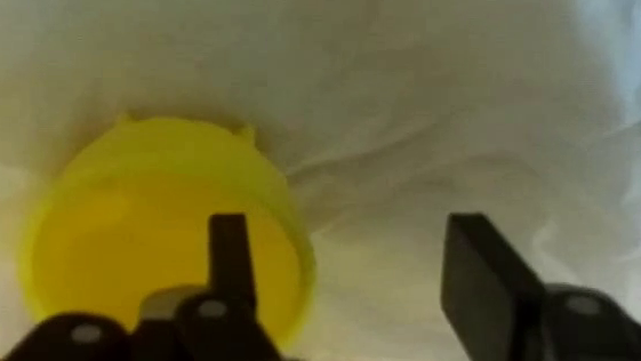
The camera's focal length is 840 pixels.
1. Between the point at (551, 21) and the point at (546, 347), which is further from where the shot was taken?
the point at (551, 21)
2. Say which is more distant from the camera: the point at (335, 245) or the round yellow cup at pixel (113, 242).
the point at (335, 245)
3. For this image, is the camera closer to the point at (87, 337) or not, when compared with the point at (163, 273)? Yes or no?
yes
